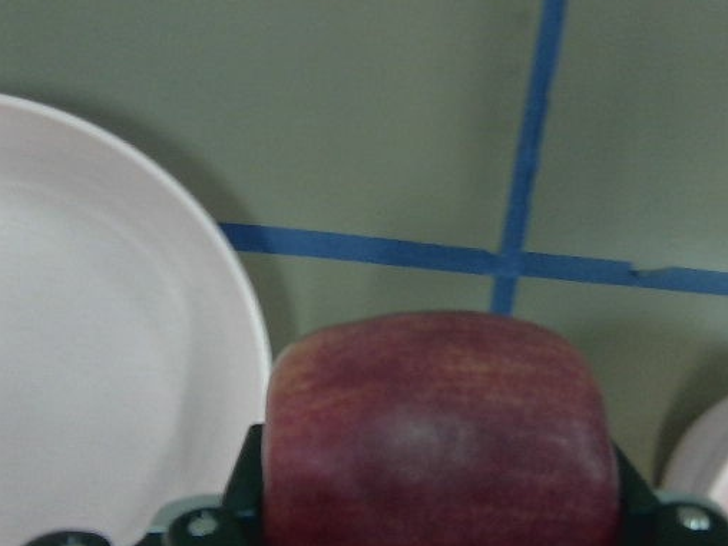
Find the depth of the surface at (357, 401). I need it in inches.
4.6 inches

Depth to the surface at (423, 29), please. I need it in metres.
0.243 metres

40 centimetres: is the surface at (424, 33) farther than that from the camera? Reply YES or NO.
NO

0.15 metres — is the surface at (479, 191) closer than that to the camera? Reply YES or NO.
NO

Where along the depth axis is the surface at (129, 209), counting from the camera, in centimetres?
22.3 centimetres

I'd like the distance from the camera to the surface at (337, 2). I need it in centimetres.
23.8 centimetres

